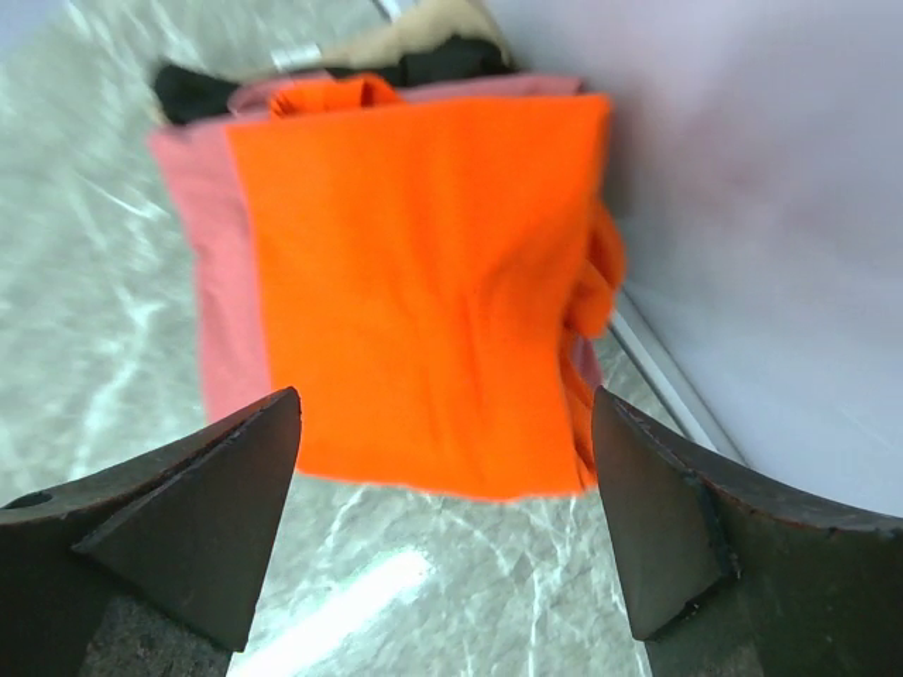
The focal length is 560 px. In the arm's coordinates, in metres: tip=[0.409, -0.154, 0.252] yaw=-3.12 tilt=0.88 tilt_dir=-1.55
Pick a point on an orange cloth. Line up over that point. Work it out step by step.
Orange cloth: at (438, 240)
Where the gripper would land: (453, 376)
Offset right in the picture: about -0.006 m
Offset up in the picture: about 0.060 m
Picture right, in the arm's axes = (cos(yaw), sin(yaw)) = (cos(-3.12), sin(-3.12)) = (-1.000, -0.022)
Picture up, in the arm's axes = (-sin(yaw), cos(yaw)) = (0.022, -1.000)
Move = offset right * picture right + offset up * picture up = -0.006 * (-1.000, -0.022) + 0.060 * (0.022, -1.000) = (0.007, -0.060) m
Goal = tip + move = (0.409, -0.154) + (0.007, -0.060) = (0.416, -0.214) m
Length of the move = sqrt(0.007^2 + (-0.060)^2) = 0.060 m
Lined up before moving (within 0.02 m)? 0.060 >= 0.02, so no
